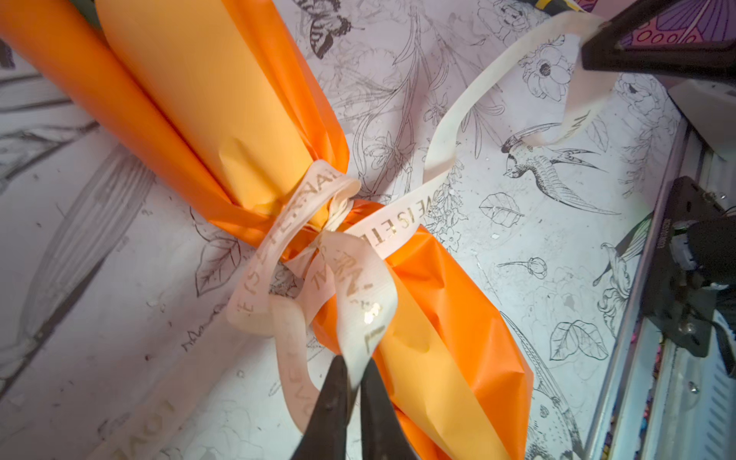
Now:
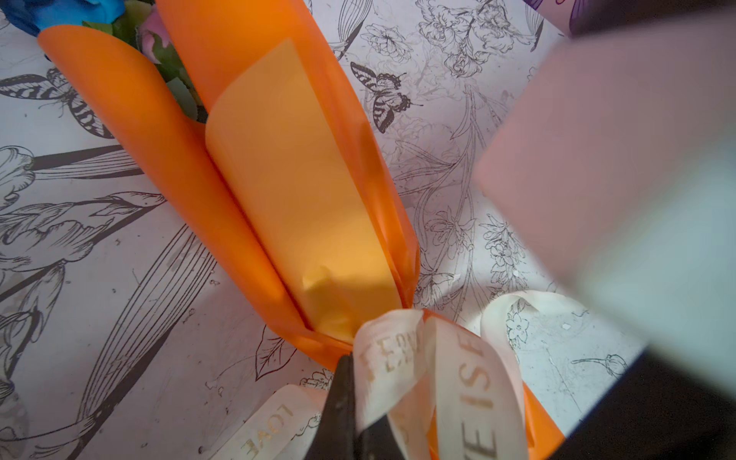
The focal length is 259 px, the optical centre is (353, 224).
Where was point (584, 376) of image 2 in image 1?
[507, 276]
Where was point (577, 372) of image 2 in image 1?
[501, 273]
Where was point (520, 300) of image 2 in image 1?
[454, 216]
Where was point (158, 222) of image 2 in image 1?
[79, 156]
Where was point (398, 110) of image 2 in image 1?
[337, 34]
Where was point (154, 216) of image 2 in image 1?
[73, 151]
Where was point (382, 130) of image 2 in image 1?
[320, 56]
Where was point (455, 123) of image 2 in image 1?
[398, 47]
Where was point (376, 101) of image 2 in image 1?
[313, 25]
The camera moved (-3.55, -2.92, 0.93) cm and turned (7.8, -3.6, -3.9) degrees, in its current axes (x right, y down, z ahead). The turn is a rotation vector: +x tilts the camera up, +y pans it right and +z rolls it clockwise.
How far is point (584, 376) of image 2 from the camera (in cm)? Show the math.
In image 1: (507, 276)
Lens distortion: small, but non-square pixels can throw off triangulation
Depth by eye ~ 20.6 cm
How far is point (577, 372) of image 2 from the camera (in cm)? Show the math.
In image 1: (501, 273)
Lens distortion: small, but non-square pixels can throw off triangulation
Depth by eye ~ 20.6 cm
